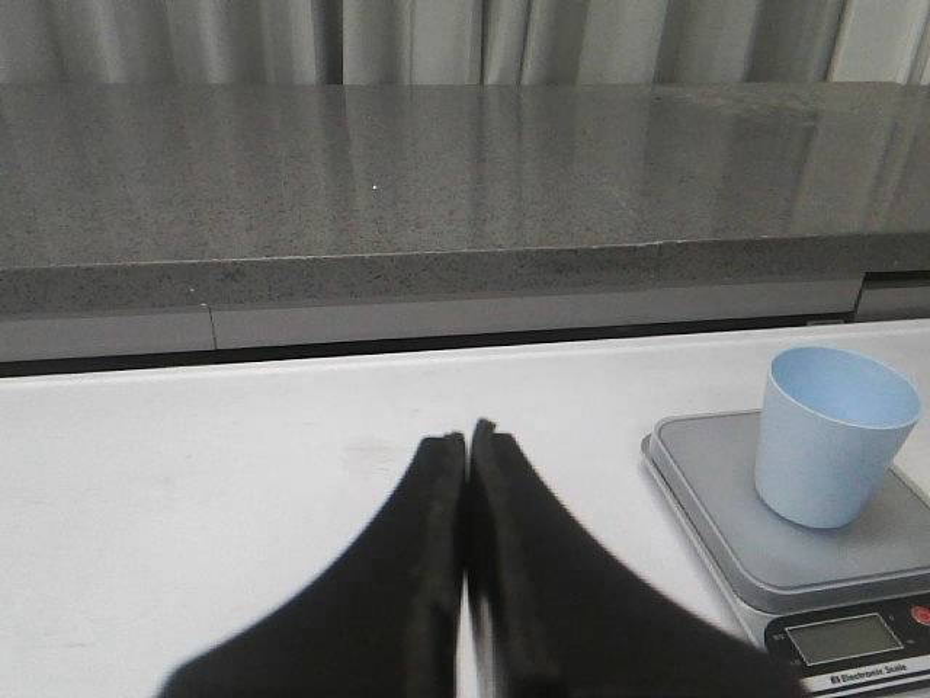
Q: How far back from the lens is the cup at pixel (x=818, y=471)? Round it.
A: around 38 centimeters
